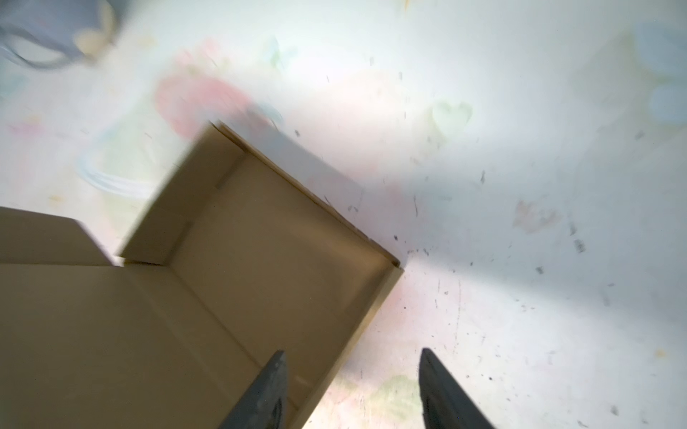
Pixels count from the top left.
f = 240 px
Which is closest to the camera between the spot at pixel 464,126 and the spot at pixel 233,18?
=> The spot at pixel 464,126 is nearer the lens.
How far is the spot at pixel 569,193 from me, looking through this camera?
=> Estimated at 18.9 centimeters.
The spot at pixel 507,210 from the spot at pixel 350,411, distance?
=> About 19.6 centimeters.
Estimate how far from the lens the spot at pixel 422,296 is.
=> Its depth is about 19.6 centimeters.
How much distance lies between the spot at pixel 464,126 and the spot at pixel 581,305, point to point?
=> Best guess: 15.6 centimeters.
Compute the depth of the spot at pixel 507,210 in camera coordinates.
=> 19.5 centimeters from the camera.
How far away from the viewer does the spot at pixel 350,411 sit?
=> I'd say 19.2 centimeters.
